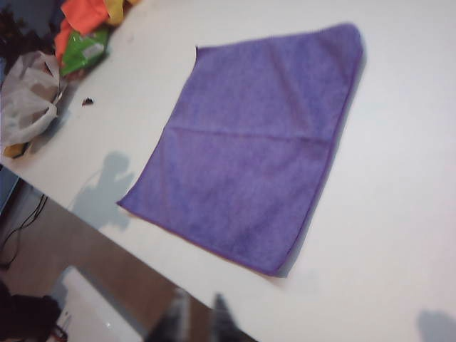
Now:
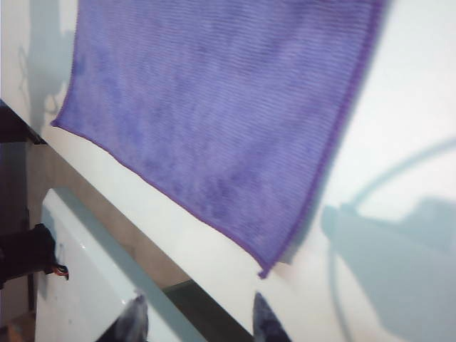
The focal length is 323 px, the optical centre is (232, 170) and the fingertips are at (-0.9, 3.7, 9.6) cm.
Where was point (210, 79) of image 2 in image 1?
[247, 177]
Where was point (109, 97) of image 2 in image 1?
[170, 188]
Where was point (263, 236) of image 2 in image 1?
[271, 259]
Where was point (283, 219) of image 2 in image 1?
[284, 247]
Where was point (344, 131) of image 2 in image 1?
[318, 199]
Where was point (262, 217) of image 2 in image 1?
[271, 249]
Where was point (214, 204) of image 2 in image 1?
[239, 245]
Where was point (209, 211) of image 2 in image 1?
[235, 250]
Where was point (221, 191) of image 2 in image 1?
[246, 236]
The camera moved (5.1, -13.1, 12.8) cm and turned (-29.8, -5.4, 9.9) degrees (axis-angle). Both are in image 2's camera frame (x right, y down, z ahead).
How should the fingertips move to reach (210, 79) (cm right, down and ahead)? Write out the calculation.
Match in image 1: (247, 177)
Lens distortion: small
With the camera's turn undone = (247, 177) rotated by (29.8, 5.4, -9.9) degrees = (267, -12)
Disparity in y = -12 - 79 = -91 px
Pixels from centre = -12 - 170 = -182 px
Depth = (focal length * move down - pixels from centre * move ahead) / disparity = (323 * (-13.1) - (-182) * 12.8) / (-91) = (-4231.3 - (-2329.6)) / (-91) = -1901.7 / (-91) = 20.9 cm
Right of the camera = (x - centre x) * depth / focal length = (210 - 232) * 20.9 / 323 = -1.4 cm
Down from the camera = (y - centre y) * depth / focal length = (79 - 170) * 20.9 / 323 = -5.9 cm
Offset = (right, down, depth) - fingertips = (-1.4, -5.9, 20.9) - (-0.9, 3.7, 9.6) = (-0.5, -9.6, 11.3) cm
Between the fingers? no
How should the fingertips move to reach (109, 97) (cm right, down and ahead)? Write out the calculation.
Match in image 1: (170, 188)
Lens distortion: small
With the camera's turn undone = (170, 188) rotated by (29.8, 5.4, -9.9) degrees = (185, 19)
Disparity in y = 19 - 97 = -78 px
Pixels from centre = 19 - 170 = -151 px
Depth = (focal length * move down - pixels from centre * move ahead) / disparity = (323 * (-13.1) - (-151) * 12.8) / (-78) = (-4231.3 - (-1932.8)) / (-78) = -2298.5 / (-78) = 29.5 cm
Right of the camera: about -11.1 cm
Down from the camera: about -6.5 cm
Offset = (right, down, depth) - fingertips = (-11.1, -6.5, 29.5) - (-0.9, 3.7, 9.6) = (-10.2, -10.2, 19.9) cm
Between the fingers? no
